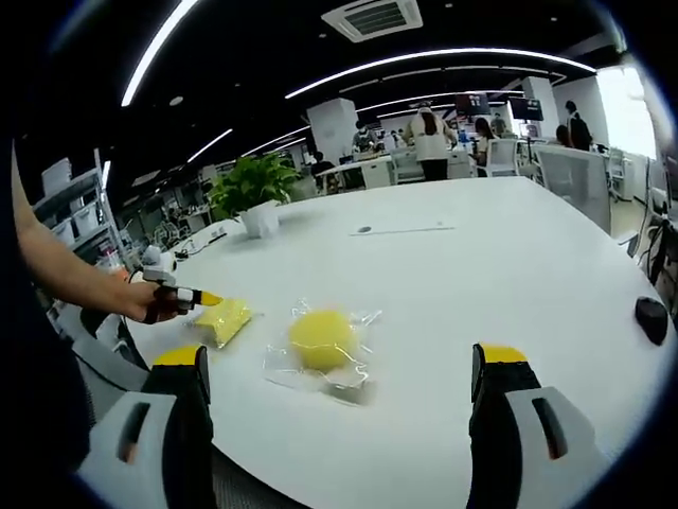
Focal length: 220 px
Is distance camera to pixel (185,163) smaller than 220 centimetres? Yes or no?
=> no
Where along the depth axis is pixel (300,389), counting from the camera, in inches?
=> Around 8.9 inches.
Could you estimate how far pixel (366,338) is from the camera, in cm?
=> 28.1 centimetres from the camera.
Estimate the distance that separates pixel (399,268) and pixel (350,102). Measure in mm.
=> Looks like 6505 millimetres.
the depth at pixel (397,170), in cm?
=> Depth: 309.3 centimetres.
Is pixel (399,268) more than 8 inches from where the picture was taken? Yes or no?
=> yes
